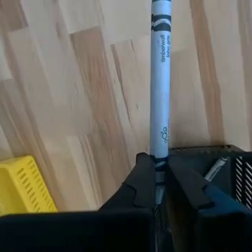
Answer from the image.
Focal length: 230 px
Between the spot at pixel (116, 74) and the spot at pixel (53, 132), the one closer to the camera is the spot at pixel (116, 74).
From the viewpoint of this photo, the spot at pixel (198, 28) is 0.227 m away.
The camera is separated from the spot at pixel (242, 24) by 0.217 m.
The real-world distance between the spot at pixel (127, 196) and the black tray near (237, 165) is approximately 0.225 m.
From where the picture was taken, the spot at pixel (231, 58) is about 0.229 m away.
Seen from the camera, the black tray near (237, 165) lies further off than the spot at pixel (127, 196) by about 0.184 m.
